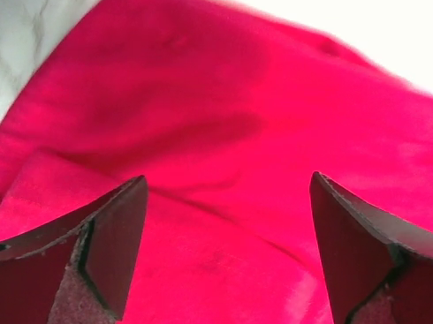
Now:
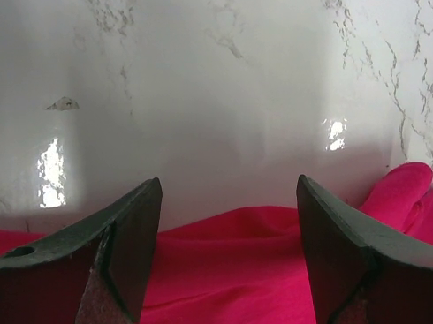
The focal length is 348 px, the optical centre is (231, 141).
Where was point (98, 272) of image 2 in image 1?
on the gripper
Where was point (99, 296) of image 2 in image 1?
on the gripper
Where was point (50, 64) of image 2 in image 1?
out of view
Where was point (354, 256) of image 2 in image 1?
on the gripper
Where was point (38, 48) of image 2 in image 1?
out of view
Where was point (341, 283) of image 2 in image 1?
on the gripper
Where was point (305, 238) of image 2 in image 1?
on the gripper
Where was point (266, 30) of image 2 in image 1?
out of view
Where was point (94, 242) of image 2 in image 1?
on the gripper
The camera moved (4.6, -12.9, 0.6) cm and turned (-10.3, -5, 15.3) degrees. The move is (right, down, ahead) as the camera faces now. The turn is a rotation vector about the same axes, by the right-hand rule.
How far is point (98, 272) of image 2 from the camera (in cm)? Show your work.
Match in image 1: it moves with the camera, so can't triangulate
Depth ~ 8.1 cm
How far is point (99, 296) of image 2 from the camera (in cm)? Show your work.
Match in image 1: it moves with the camera, so can't triangulate
Depth ~ 8.1 cm
